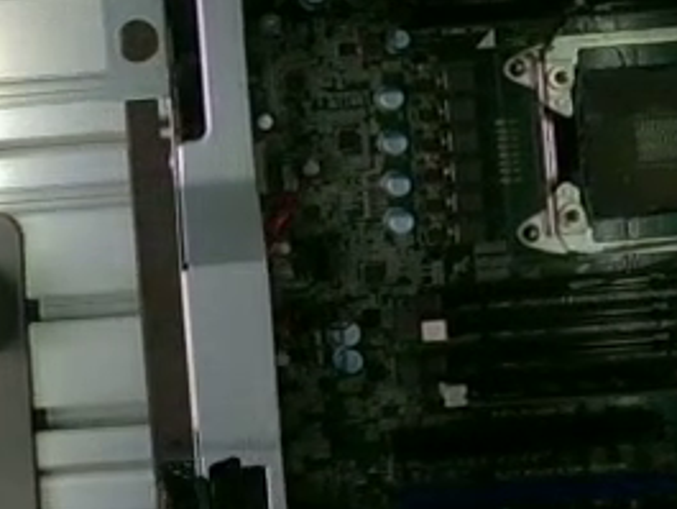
> From where this photo was taken, how far away is the spot at pixel (318, 323)? I need it in millimetres.
~352 millimeters
> Camera distance of the spot at pixel (412, 244)? I need it in millimetres.
~355 millimeters
> Quick one: depth of the spot at pixel (410, 443)? I need it in millimetres.
~360 millimeters
